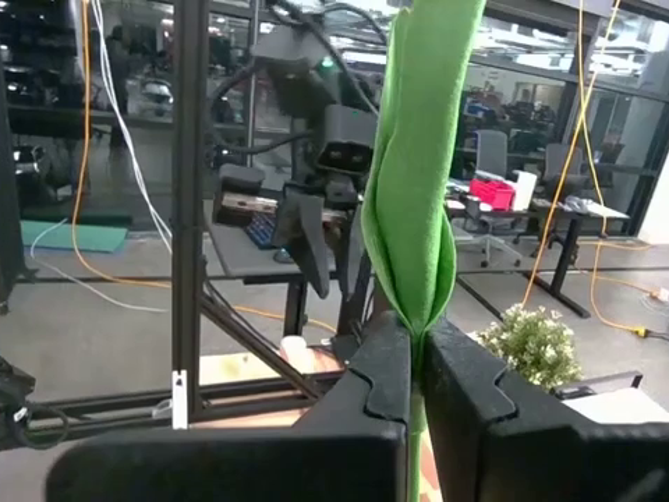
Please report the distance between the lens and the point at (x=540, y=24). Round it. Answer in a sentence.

From the look of it, the point at (x=540, y=24) is 12 feet from the camera.

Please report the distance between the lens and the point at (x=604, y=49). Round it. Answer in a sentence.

From the look of it, the point at (x=604, y=49) is 13 feet from the camera.

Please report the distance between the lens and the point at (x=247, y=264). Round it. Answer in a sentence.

From the look of it, the point at (x=247, y=264) is 4 feet from the camera.

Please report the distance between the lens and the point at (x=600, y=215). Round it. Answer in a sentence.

From the look of it, the point at (x=600, y=215) is 9 feet from the camera.

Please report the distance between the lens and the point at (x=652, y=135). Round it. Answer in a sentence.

From the look of it, the point at (x=652, y=135) is 15 feet from the camera.

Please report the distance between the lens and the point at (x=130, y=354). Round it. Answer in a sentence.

From the look of it, the point at (x=130, y=354) is 7 feet from the camera.

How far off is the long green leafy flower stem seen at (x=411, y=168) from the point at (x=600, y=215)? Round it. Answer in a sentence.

Taking depth into account, the point at (x=600, y=215) and the long green leafy flower stem seen at (x=411, y=168) are 11 feet apart.

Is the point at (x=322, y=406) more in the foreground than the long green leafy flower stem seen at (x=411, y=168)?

yes

